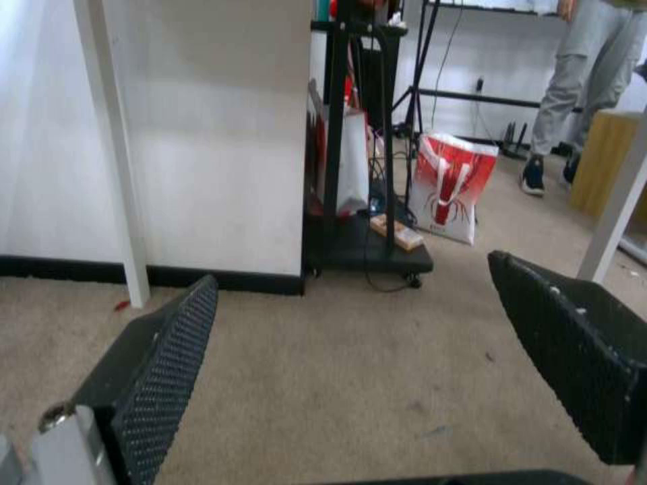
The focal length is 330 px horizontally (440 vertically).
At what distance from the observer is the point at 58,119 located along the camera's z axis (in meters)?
0.779

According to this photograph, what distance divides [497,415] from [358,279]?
0.486 meters

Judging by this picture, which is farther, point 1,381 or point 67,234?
point 67,234

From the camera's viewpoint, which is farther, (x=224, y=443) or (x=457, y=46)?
(x=457, y=46)

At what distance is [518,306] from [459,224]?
4.322 ft

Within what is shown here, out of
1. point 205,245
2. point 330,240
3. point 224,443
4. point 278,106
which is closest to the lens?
point 224,443

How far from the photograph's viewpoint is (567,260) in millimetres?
1323

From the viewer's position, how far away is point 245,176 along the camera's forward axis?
2.768ft

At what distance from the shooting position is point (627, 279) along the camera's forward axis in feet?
3.998

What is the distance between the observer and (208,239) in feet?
2.951

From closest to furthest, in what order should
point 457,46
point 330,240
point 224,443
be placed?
1. point 224,443
2. point 330,240
3. point 457,46

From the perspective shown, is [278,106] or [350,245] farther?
[350,245]

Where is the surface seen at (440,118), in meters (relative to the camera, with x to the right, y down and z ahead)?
(1.009, -0.852, 2.837)

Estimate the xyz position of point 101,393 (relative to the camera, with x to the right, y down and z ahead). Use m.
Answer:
(-0.048, 0.023, 0.070)

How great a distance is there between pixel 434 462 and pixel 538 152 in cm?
185.4

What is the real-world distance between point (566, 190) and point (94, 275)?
2526 mm

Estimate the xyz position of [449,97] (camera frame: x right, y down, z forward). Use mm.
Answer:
(978, -891, 2555)

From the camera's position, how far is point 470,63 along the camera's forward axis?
2714 millimetres

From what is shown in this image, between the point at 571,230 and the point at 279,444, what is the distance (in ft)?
5.430

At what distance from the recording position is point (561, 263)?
1295mm

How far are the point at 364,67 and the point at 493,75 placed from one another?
1134mm

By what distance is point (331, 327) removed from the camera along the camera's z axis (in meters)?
0.874

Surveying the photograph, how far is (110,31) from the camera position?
0.718m
